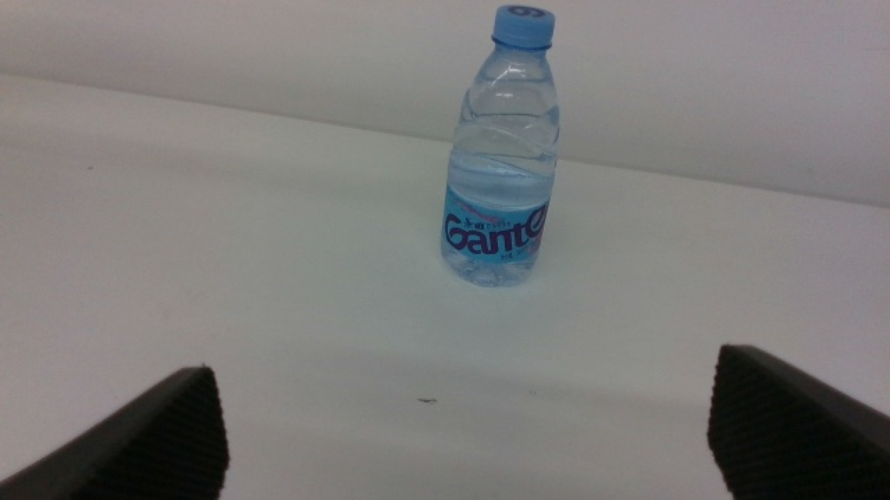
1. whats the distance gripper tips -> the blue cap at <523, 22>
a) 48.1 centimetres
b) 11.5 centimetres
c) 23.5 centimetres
c
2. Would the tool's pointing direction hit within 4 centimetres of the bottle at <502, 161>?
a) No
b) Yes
b
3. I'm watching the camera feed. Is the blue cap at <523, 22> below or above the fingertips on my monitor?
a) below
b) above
b
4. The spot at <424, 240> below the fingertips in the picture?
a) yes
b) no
b
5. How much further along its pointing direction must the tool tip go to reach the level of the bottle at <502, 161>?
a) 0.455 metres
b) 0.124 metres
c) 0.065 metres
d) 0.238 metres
d
